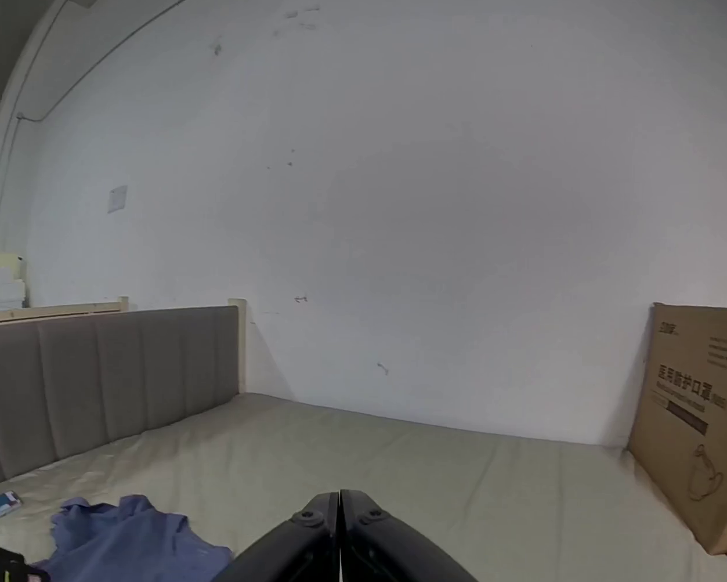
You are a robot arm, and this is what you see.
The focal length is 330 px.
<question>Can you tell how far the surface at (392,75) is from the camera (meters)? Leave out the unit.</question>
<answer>1.149</answer>
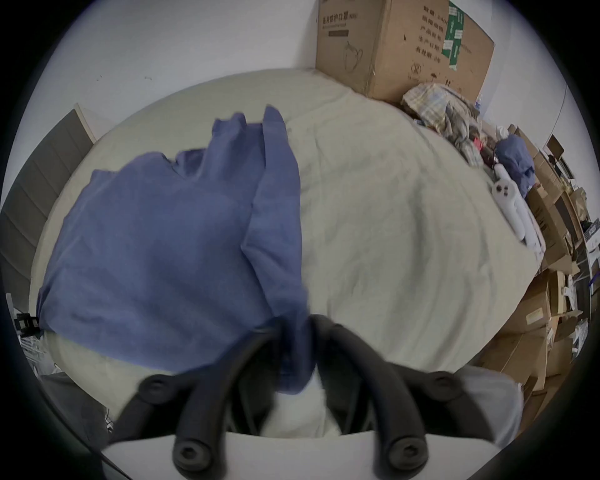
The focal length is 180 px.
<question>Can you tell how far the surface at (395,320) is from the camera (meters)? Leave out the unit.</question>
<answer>0.125</answer>
